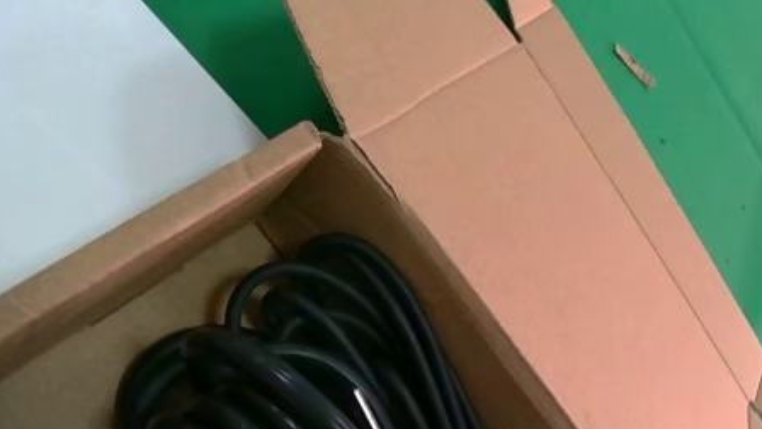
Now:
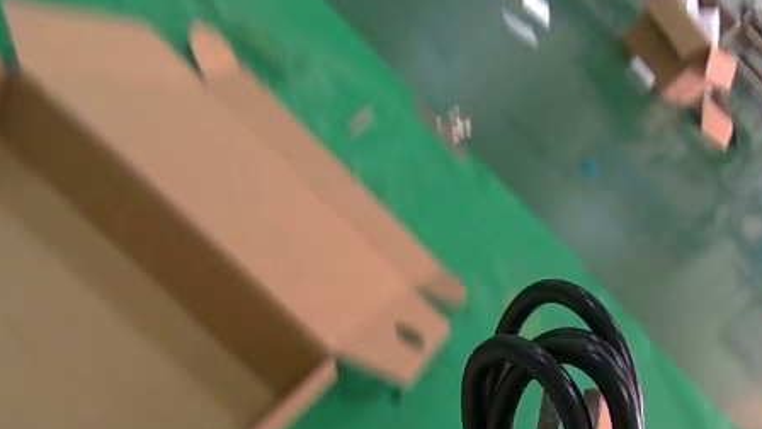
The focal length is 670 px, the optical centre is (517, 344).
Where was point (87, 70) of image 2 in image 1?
out of view
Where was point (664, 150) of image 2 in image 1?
out of view
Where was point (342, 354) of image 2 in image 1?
out of view
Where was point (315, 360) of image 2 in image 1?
out of view
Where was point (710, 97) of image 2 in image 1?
out of view
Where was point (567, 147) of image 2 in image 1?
out of view
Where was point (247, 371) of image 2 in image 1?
out of view
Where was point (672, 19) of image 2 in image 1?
out of view
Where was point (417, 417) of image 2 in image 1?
out of view
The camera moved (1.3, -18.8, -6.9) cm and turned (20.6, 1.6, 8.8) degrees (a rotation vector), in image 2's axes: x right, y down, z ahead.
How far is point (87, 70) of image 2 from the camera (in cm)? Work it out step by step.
Match in image 1: out of view, so can't triangulate
Depth by eye ≈ 40.8 cm
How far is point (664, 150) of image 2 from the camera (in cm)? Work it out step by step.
Match in image 1: out of view, so can't triangulate
Depth by eye ≈ 409.1 cm
